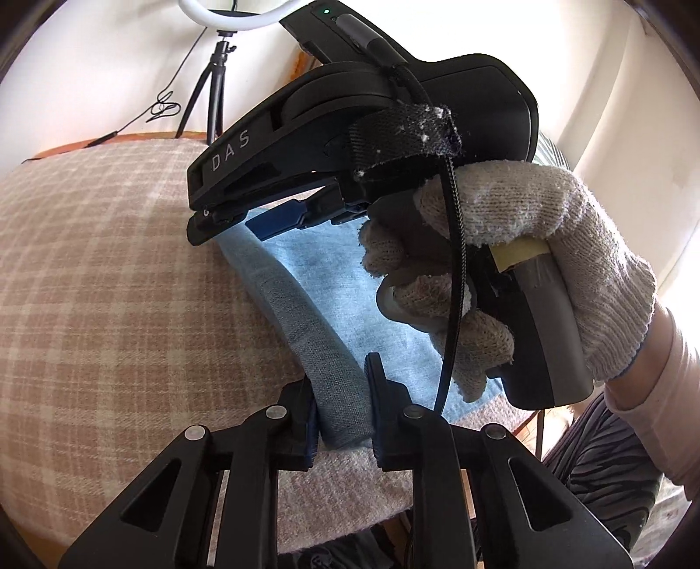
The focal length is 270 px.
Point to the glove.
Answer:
[592,270]

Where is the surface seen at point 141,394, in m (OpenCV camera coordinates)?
(-0.117, 0.059, 0.113)

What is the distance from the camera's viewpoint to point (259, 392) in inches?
5.86

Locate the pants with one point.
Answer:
(337, 394)

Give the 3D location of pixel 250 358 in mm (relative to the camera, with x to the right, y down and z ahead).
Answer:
(-62, 44, 164)

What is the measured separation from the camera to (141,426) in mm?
101

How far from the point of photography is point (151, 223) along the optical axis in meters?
0.212

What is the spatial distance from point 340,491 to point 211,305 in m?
0.150

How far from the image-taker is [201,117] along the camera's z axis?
387 millimetres

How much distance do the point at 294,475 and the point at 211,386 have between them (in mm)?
70

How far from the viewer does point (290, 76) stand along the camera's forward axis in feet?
1.347

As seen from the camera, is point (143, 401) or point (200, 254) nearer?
point (143, 401)

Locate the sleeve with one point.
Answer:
[672,409]

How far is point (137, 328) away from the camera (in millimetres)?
139

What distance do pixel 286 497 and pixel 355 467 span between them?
4.5 centimetres

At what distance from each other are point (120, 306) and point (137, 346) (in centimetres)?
4.0

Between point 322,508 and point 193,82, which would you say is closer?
point 322,508

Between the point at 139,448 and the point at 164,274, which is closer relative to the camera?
the point at 139,448

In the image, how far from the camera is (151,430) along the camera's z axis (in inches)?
4.03

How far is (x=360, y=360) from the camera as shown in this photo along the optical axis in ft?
0.612
